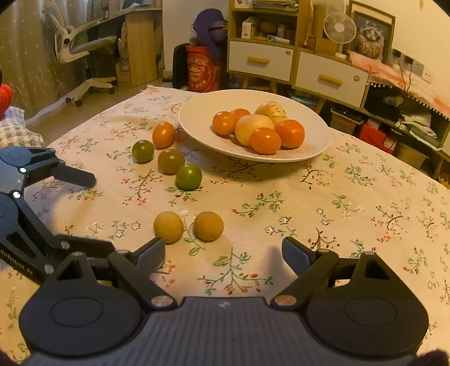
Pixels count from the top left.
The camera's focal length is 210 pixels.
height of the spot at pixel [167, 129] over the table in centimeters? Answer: 2.6 cm.
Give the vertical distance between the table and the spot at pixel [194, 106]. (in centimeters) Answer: 4.1 cm.
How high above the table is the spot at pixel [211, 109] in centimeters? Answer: 2.9 cm.
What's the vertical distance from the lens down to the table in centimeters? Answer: 15.1 cm.
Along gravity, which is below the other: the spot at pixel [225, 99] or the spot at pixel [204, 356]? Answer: The spot at pixel [225, 99].
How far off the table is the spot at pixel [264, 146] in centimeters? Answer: 3.4 cm.
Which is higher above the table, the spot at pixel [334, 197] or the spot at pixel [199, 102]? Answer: The spot at pixel [199, 102].
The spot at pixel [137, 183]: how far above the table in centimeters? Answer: 0.0 cm.
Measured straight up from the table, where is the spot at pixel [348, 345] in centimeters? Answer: 10.5 cm.
